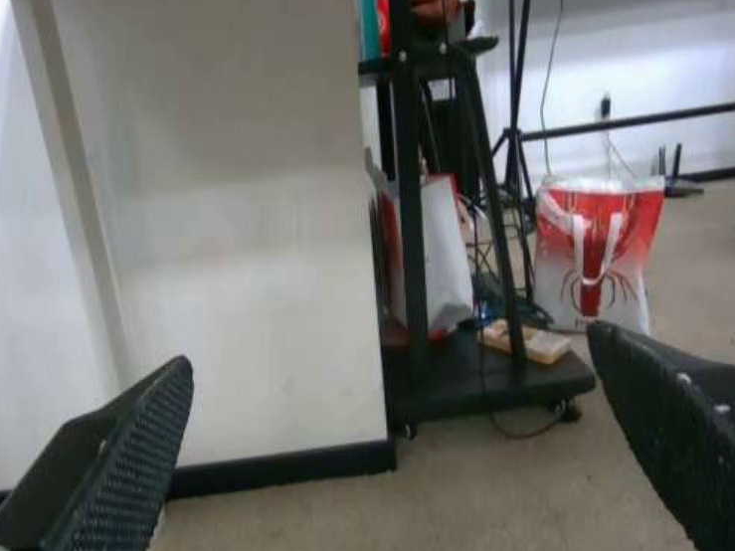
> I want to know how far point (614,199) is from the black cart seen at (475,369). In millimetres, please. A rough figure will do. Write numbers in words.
five hundred forty-nine millimetres
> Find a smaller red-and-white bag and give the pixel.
(601,249)
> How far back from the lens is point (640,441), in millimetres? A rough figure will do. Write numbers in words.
one hundred three millimetres
